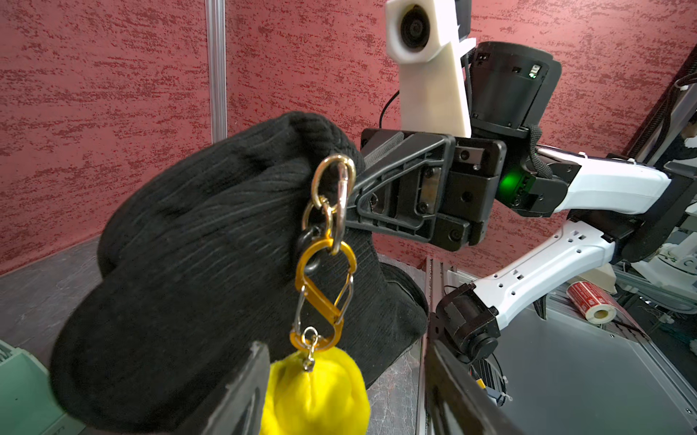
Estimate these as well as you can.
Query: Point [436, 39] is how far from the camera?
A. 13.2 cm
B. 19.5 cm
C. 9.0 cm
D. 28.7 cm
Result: A.
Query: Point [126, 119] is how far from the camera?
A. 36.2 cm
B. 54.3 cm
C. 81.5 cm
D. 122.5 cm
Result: B.
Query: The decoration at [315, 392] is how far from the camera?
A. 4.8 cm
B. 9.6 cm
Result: B.
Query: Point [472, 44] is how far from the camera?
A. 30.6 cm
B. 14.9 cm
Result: B.
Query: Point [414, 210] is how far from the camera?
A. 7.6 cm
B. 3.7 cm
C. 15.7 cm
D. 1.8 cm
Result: C.
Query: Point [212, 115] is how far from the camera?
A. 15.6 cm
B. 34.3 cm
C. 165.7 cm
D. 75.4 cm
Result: D.
